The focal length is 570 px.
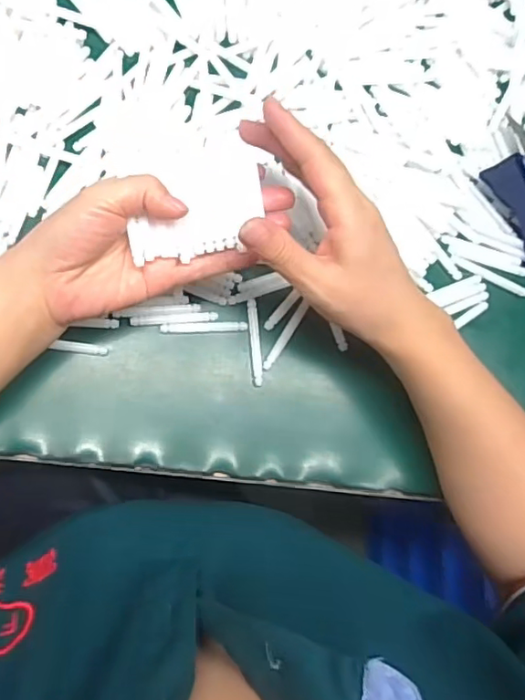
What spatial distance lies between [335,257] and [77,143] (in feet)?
0.669

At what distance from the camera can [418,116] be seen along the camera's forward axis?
43.0 centimetres

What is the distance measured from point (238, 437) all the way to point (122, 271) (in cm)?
13.6

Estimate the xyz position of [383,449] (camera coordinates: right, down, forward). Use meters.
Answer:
(0.079, 0.066, 0.400)

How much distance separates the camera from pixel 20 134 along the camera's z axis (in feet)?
1.209

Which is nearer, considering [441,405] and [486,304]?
[441,405]

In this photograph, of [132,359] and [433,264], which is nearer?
[132,359]

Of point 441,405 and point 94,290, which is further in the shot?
point 441,405

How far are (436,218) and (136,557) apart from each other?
12.03 inches

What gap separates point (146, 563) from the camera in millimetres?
275

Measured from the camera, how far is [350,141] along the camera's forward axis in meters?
0.416

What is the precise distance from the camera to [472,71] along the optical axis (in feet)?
1.434

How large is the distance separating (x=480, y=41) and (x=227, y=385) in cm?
32.5

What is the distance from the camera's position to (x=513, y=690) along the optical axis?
24.3cm

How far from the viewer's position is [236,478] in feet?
1.237

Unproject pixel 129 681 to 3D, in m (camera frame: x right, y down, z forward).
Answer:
(-0.051, 0.125, 0.216)

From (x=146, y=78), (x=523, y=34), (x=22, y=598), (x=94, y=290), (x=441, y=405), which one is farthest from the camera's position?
(x=523, y=34)

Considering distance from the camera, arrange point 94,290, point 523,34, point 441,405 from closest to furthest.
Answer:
point 94,290 → point 441,405 → point 523,34

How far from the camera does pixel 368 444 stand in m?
0.400

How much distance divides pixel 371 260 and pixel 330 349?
0.100 metres

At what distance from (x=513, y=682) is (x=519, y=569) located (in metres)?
0.121

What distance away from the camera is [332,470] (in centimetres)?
38.7

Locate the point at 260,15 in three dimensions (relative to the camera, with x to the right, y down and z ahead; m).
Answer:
(-0.002, -0.251, 0.414)
